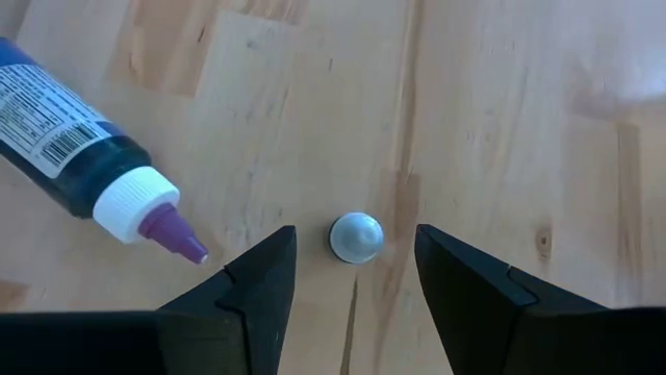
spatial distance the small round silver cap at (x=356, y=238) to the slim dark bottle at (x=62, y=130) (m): 0.114
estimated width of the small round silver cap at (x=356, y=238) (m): 0.023
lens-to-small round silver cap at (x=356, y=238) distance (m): 0.141
